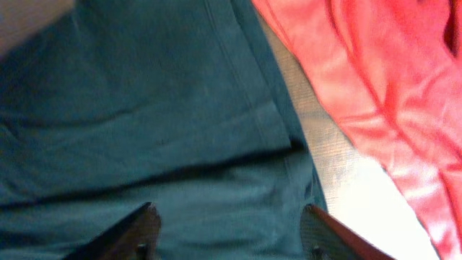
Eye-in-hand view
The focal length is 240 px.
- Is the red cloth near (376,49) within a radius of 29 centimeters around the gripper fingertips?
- Yep.
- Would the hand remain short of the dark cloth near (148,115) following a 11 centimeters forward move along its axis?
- Yep.
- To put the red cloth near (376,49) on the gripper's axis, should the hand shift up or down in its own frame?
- Up.
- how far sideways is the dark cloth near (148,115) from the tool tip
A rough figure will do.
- Left by 9 centimeters.
